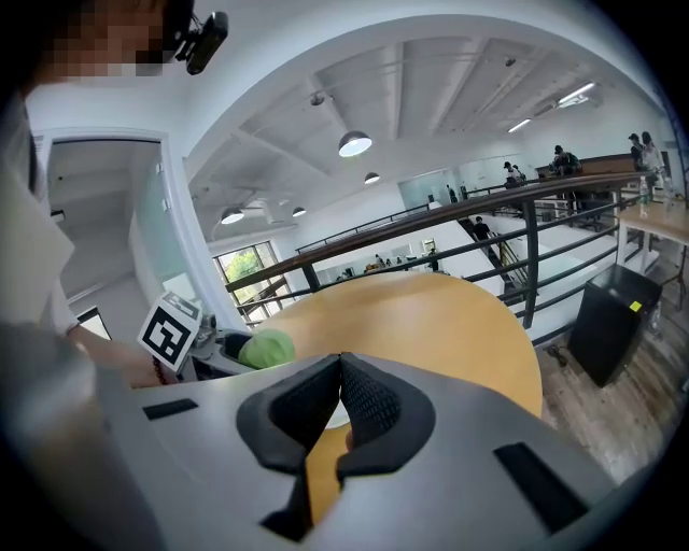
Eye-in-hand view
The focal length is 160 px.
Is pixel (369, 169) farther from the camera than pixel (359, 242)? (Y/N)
Y
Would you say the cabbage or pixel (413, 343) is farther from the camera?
pixel (413, 343)
